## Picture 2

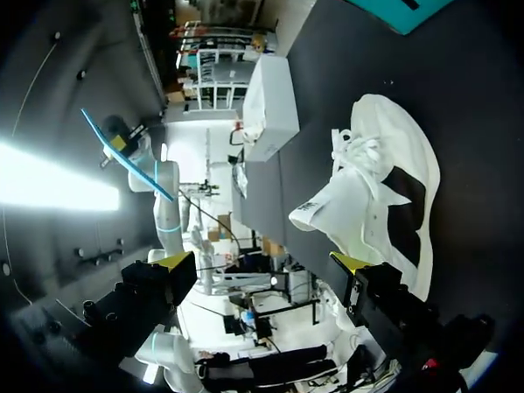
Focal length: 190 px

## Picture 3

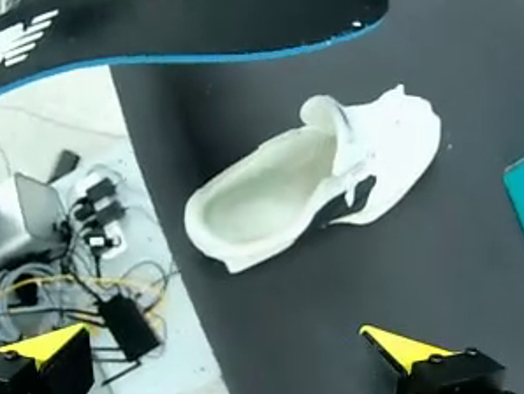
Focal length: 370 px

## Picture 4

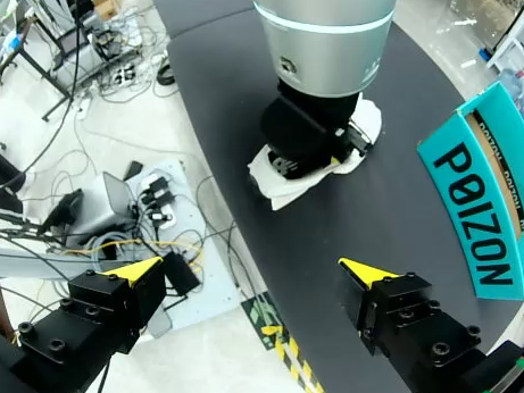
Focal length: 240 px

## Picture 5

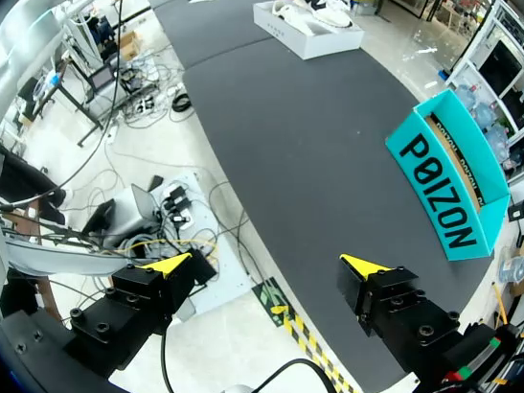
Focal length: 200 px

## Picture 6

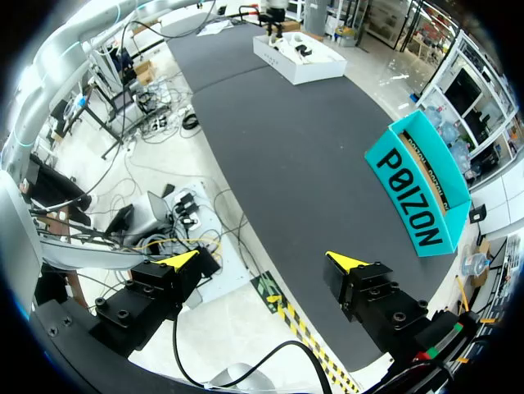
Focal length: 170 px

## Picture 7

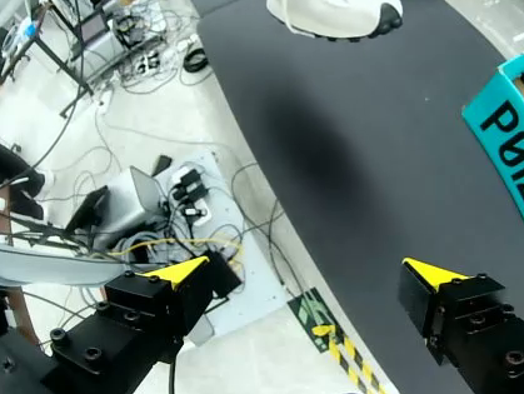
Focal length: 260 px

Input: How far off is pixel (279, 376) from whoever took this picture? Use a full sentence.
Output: Relative to the camera, pixel (279, 376) sits at a depth of 106.1 cm.
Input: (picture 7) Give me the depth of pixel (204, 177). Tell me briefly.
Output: Pixel (204, 177) is at a depth of 119.2 cm.
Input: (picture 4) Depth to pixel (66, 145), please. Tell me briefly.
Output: Pixel (66, 145) is at a depth of 133.3 cm.
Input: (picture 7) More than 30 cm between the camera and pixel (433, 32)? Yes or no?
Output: yes
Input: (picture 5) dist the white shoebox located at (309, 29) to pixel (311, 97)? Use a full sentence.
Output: The estimated distance from pixel (311, 97) to the white shoebox located at (309, 29) is 31.9 cm.
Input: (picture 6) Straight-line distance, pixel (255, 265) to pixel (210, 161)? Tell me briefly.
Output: Pixel (255, 265) and pixel (210, 161) sit about 86.8 cm from each other.
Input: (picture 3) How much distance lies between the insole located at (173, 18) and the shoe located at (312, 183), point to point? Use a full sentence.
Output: The segment joining the insole located at (173, 18) and the shoe located at (312, 183) has a length of 20.9 cm.
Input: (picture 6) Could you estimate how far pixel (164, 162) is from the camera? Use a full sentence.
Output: Judging by eye, pixel (164, 162) is 137.0 cm from the camera.
